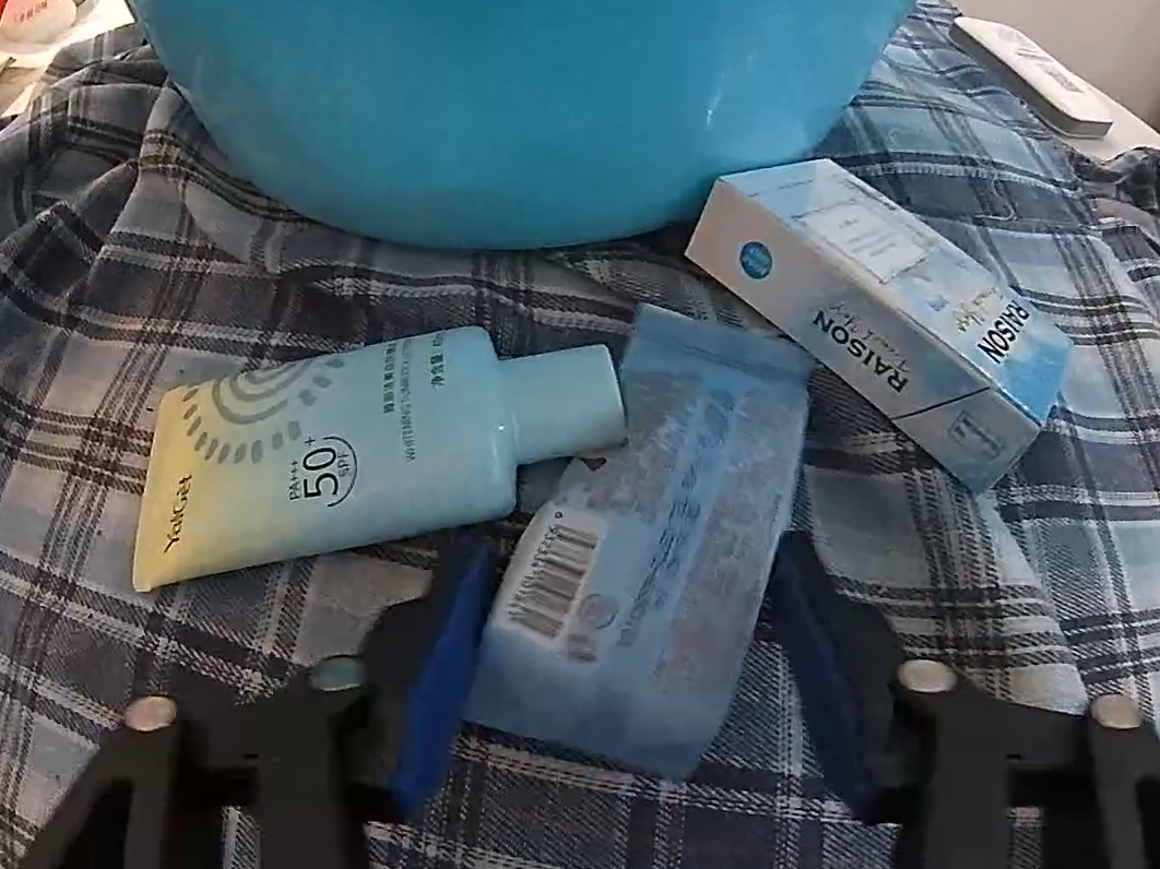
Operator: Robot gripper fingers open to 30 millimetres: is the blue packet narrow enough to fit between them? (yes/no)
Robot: No
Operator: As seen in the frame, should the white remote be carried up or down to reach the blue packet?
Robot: Down
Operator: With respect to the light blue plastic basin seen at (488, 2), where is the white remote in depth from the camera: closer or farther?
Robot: Farther
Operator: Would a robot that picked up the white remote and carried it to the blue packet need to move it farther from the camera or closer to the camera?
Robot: Closer
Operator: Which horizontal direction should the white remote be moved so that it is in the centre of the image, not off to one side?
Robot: Left
